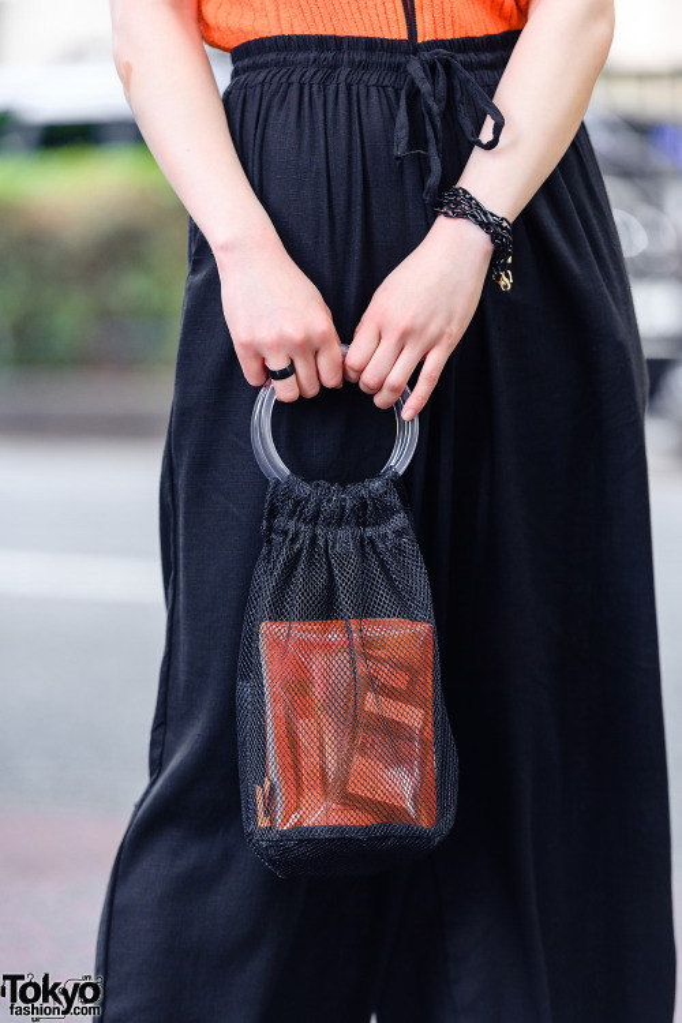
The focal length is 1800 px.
Question: how far is it the braided black bracelet at (487, 224) to the mesh handbag at (340, 679)
Answer: 0.4 m.

Question: So how far away from us is the mesh handbag in this picture?
Answer: 1.3 m.

Question: Tell me the distance from the viewpoint to the point at (325, 243).
Answer: 1.4 m.

Question: What depth does the camera see the silver ring handle at (274, 458) at?
Answer: 1.4 m.

Question: Along the viewing direction, how far away is the braided black bracelet?
Answer: 1.4 m.

Question: Can you tell if the black fabric tie is more than 1 m away from the camera?
Answer: Yep.

